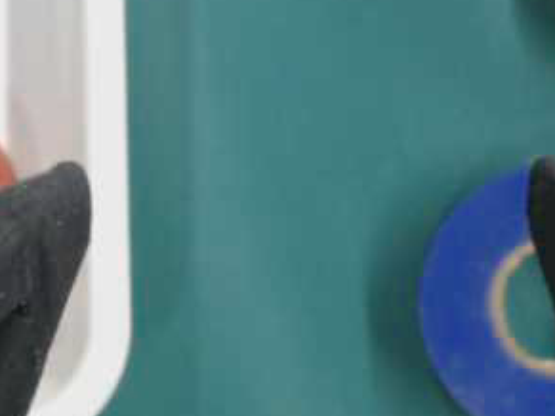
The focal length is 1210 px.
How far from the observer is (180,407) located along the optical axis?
0.34 metres

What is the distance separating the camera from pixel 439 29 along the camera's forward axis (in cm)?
34.4

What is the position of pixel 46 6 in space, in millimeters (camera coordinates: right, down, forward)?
(-67, -58, 350)

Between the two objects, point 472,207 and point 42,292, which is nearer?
point 42,292

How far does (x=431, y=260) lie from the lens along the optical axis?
0.32 metres

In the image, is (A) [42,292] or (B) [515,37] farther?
(B) [515,37]

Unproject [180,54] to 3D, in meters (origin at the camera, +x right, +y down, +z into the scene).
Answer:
(-0.028, -0.044, 0.348)

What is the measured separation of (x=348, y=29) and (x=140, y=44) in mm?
60

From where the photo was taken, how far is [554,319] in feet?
1.10

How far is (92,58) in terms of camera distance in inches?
12.07

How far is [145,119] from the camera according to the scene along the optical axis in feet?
1.14

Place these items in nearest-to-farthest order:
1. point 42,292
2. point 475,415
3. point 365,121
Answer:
point 42,292, point 475,415, point 365,121

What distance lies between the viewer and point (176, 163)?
346 millimetres

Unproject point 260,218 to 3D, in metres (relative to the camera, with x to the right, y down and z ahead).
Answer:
(-0.005, 0.003, 0.344)

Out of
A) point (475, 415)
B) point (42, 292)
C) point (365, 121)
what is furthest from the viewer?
point (365, 121)

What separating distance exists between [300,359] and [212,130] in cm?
6.9

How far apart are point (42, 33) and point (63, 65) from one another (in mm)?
14

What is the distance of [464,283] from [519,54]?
7.0cm

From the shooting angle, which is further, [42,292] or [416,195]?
[416,195]

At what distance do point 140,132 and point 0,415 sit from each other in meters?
0.22

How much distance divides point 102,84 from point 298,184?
67 mm

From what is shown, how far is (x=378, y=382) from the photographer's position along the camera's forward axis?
340 millimetres

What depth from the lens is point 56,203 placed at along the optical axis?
0.488ft
